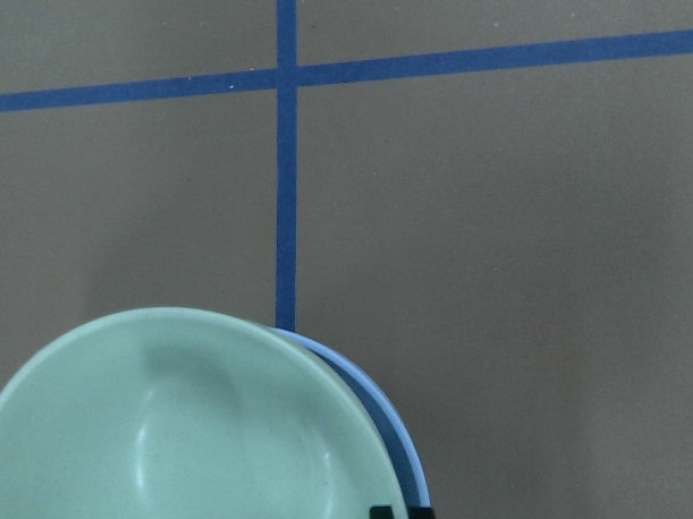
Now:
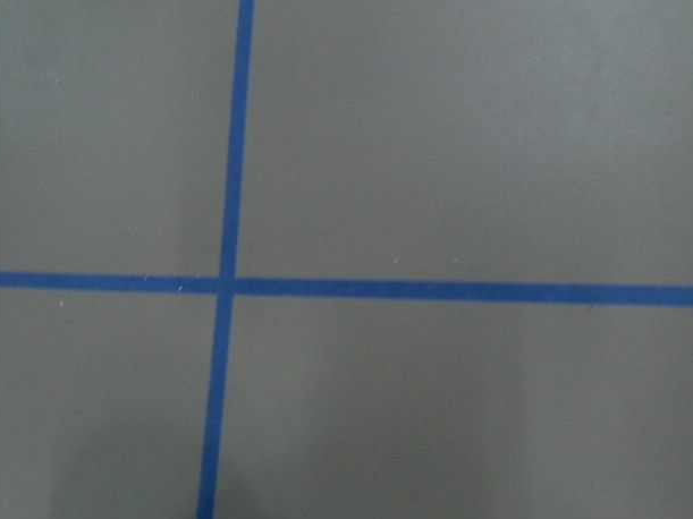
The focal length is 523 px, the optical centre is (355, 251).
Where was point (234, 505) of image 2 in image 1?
[314, 324]
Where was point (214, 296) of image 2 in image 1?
[274, 91]
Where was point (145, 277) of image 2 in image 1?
[189, 78]
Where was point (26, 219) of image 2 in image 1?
[43, 28]
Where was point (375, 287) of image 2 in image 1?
[470, 59]
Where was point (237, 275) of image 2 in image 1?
[298, 64]
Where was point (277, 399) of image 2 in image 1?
[357, 201]
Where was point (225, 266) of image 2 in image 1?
[283, 55]
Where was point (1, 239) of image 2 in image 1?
[16, 55]
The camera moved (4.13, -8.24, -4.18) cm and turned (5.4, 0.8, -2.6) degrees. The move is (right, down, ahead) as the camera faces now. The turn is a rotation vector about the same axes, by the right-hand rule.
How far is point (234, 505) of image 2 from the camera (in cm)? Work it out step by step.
Same point in image 1: (314, 324)
Lens distortion: small
Corrected for the turn = (314, 324) rotated by (-5.4, -0.8, 2.6) degrees = (301, 373)
Parallax in y = 373 − 505 = -132 px
Pixels from centre = 373 − 251 = 122 px
Depth = (focal length × move down − pixels from centre × move ahead) ÷ parallax = (523 × (-8.24) − 122 × (-4.18)) ÷ (-132) = (-4309.52 − (-509.96)) ÷ (-132) = -3799.56 ÷ (-132) = 28.8 cm
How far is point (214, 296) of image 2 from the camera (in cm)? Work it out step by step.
Same point in image 1: (274, 91)
Lens distortion: small
Corrected for the turn = (274, 91) rotated by (-5.4, -0.8, 2.6) degrees = (275, 140)
Parallax in y = 140 − 296 = -156 px
Pixels from centre = 140 − 251 = -111 px
Depth = (focal length × move down − pixels from centre × move ahead) ÷ parallax = (523 × (-8.24) − (-111) × (-4.18)) ÷ (-156) = (-4309.52 − 463.98) ÷ (-156) = -4773.5 ÷ (-156) = 30.6 cm
